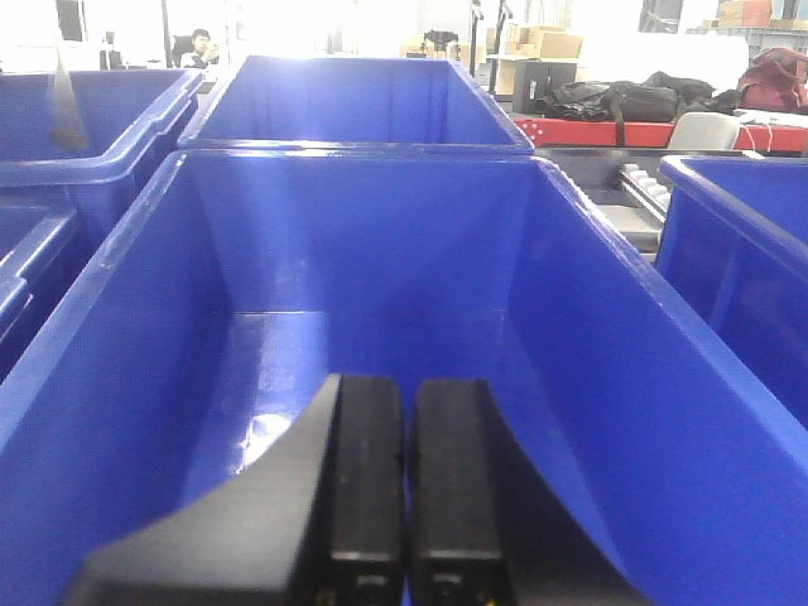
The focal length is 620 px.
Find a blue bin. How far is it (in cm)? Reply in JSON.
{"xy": [388, 106], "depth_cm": 99.2}
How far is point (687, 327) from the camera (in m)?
0.345
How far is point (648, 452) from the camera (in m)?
0.372
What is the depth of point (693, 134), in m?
2.304
